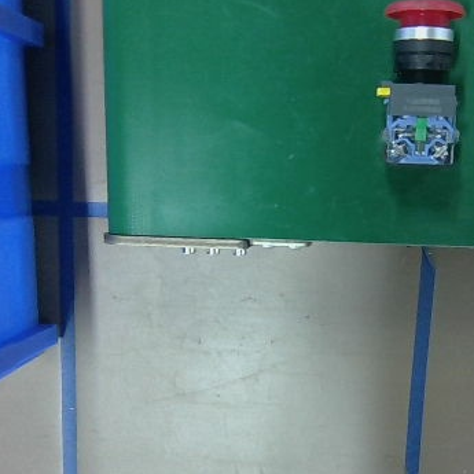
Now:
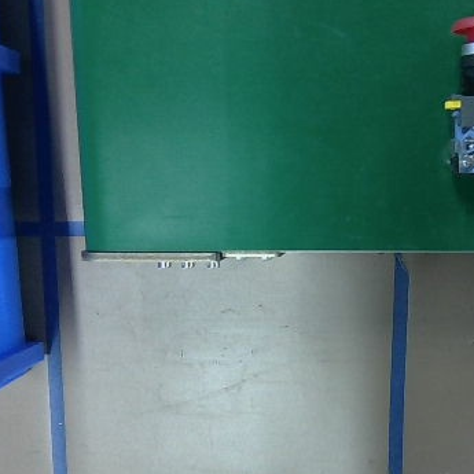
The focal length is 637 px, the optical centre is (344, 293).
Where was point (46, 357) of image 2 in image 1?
[59, 341]
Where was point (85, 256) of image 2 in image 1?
[107, 238]
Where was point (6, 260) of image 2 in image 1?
[22, 239]
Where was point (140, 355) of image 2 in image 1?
[157, 341]
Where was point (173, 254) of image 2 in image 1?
[198, 240]
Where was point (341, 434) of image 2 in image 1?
[358, 429]
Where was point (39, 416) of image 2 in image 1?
[50, 400]
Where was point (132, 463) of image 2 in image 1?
[144, 451]
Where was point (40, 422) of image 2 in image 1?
[51, 406]
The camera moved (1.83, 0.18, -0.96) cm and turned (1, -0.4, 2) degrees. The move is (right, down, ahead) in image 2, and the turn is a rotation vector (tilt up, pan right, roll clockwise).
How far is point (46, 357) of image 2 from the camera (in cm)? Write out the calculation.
Match in image 1: (59, 341)
Lens distortion: small
Without the rotation = (59, 341) rotated by (-1, 0.4, -2) degrees = (66, 362)
Parallax in x = 66 − 46 = 20 px
Pixels from centre = 66 − 344 = -278 px
Depth = (focal length × move right − pixels from centre × move ahead) ÷ parallax = (637 × 1.83 − (-278) × (-0.96)) ÷ 20 = (1165.71 − 266.88) ÷ 20 = 898.83 ÷ 20 = 44.9 cm
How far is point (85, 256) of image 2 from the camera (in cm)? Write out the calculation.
Match in image 1: (107, 238)
Lens distortion: small
Without the rotation = (107, 238) rotated by (-1, 0.4, -2) degrees = (111, 257)
Parallax in x = 111 − 85 = 26 px
Pixels from centre = 111 − 344 = -233 px
Depth = (focal length × move right − pixels from centre × move ahead) ÷ parallax = (637 × 1.83 − (-233) × (-0.96)) ÷ 26 = (1165.71 − 223.68) ÷ 26 = 942.03 ÷ 26 = 36.2 cm
